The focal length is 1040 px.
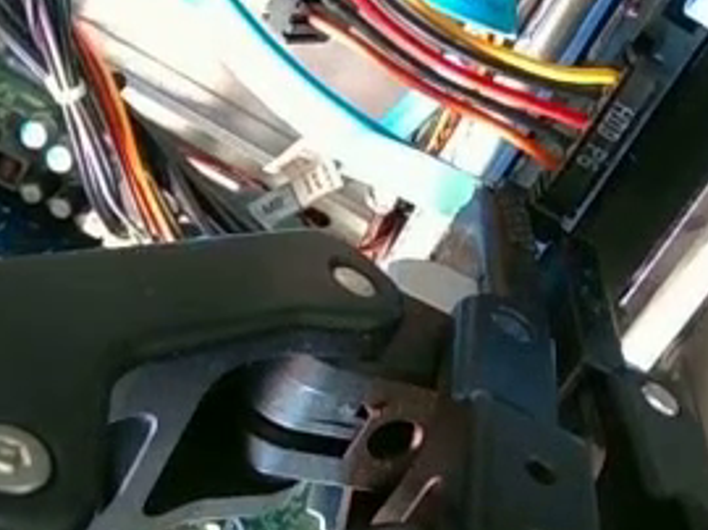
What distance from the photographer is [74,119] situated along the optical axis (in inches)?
9.98

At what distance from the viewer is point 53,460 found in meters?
0.07

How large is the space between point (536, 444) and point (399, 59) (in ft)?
0.24

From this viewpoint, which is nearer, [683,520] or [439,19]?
[683,520]

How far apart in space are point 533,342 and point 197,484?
40 millimetres

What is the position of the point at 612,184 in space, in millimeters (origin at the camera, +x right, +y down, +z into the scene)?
(39, -12, 156)

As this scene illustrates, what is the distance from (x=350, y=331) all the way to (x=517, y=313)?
0.03m

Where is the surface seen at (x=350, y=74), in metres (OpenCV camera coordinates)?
(-0.001, -0.055, 0.309)

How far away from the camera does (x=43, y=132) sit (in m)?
0.31

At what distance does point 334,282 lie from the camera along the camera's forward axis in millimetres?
110

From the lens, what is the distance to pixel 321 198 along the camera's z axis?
0.27m

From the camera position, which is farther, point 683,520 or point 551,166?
point 551,166

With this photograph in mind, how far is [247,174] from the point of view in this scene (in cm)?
32.1

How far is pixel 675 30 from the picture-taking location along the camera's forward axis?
0.15 meters

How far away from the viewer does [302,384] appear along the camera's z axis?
0.11 metres

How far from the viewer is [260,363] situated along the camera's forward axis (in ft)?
0.35

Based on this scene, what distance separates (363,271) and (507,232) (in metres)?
0.04

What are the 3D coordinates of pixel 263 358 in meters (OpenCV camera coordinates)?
(-0.009, 0.009, 0.103)

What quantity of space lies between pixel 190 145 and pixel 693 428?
0.23 metres
